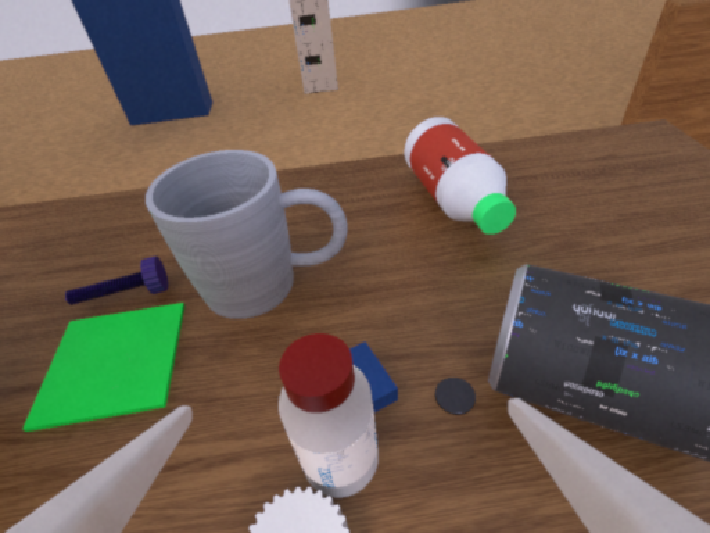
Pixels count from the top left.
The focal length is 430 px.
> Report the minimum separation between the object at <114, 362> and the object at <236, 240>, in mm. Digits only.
15
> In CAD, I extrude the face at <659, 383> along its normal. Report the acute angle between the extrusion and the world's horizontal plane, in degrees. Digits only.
39
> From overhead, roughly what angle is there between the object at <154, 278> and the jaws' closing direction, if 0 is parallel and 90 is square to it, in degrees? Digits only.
16
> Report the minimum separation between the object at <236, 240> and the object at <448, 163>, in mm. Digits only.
94
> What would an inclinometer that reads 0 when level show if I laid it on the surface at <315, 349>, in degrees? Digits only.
0
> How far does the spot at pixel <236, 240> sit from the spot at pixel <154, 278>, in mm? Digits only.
105
